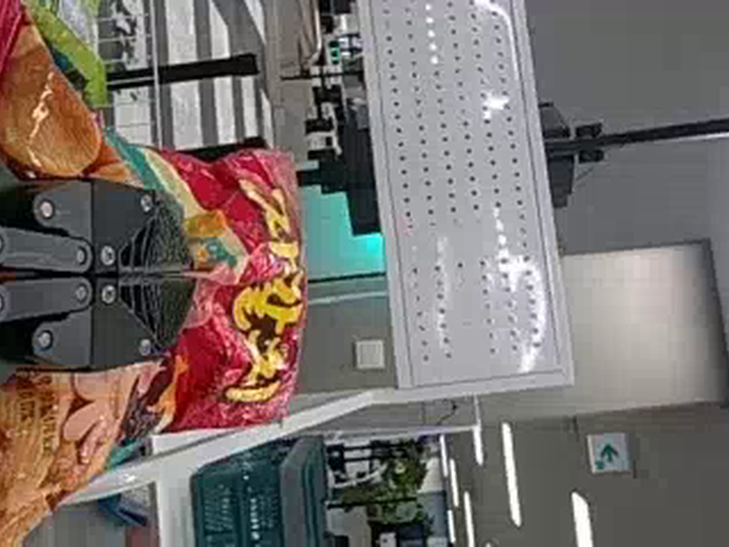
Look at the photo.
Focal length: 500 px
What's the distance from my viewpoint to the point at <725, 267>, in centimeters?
207.3 centimeters

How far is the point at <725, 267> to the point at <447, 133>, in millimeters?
2079 millimeters

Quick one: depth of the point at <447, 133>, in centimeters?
56.2 centimeters

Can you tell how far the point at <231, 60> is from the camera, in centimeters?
174.9 centimeters

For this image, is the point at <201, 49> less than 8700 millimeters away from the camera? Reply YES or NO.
YES

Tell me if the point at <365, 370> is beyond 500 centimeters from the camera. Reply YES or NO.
NO

